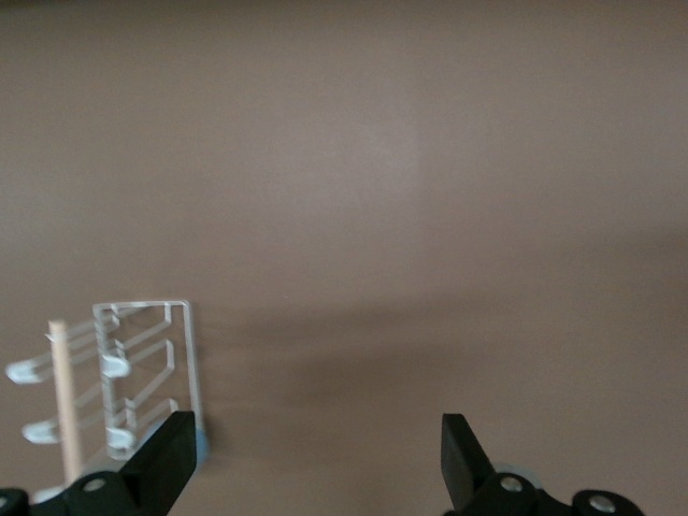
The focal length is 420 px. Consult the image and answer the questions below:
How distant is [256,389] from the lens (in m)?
0.599

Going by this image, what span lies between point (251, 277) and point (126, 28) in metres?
0.372

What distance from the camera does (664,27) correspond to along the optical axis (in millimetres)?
525

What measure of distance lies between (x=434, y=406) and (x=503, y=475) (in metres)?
0.512

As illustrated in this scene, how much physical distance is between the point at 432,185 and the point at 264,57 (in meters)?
0.280

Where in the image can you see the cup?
[201, 443]

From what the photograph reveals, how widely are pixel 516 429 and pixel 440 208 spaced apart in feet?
1.095

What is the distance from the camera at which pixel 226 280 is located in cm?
58.3

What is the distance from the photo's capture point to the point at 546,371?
1.901 ft

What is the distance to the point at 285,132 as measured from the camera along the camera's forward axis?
558mm

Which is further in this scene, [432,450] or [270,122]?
[432,450]

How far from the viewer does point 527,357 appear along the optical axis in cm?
57.8

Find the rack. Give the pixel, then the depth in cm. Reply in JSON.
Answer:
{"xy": [191, 356], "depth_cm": 59.6}

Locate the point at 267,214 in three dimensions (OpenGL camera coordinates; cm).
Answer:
(-11.0, 6.6, -57.1)

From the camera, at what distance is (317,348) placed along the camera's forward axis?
23.17 inches

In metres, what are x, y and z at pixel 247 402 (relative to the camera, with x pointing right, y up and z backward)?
(-0.144, -0.203, -0.602)

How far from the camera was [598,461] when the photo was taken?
0.591 metres

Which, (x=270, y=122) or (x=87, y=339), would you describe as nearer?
(x=270, y=122)
